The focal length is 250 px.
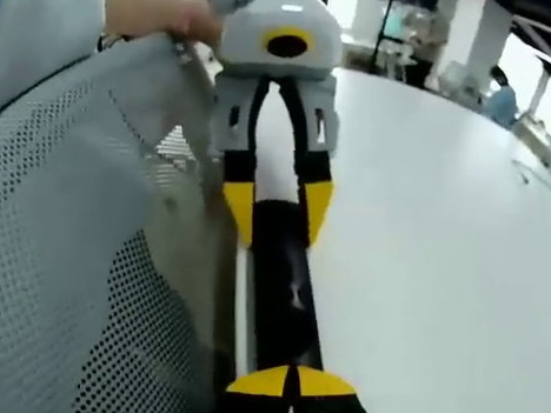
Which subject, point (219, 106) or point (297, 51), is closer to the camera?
point (297, 51)

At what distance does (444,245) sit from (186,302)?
236 millimetres

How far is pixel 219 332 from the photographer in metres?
0.153

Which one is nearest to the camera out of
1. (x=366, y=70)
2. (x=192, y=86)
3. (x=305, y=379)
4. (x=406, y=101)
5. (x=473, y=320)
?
(x=305, y=379)

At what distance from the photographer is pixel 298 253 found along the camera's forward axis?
0.546ft

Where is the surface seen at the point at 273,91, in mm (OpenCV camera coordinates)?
(-5, -218, 433)

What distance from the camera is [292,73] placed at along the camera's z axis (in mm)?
156

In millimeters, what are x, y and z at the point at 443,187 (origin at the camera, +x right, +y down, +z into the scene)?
(214, -33, 270)

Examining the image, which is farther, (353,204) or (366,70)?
(366,70)

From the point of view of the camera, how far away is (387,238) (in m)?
0.201

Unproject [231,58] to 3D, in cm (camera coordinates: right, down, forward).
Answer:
(-2.8, -9.3, 13.4)

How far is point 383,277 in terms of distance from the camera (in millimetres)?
173

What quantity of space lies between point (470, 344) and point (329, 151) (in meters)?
0.189

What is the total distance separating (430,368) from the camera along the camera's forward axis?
120mm

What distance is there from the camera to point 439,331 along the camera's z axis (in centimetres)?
14.0

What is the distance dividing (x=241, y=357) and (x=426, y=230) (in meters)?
0.202

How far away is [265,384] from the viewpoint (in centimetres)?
7.9

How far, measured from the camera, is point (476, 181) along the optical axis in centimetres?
30.0

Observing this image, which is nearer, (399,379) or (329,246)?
(399,379)

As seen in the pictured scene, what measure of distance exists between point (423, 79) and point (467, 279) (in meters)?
2.324

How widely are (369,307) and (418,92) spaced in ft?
2.492

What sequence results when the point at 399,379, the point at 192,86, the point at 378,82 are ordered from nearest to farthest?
1. the point at 399,379
2. the point at 192,86
3. the point at 378,82

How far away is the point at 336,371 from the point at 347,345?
1.9 cm
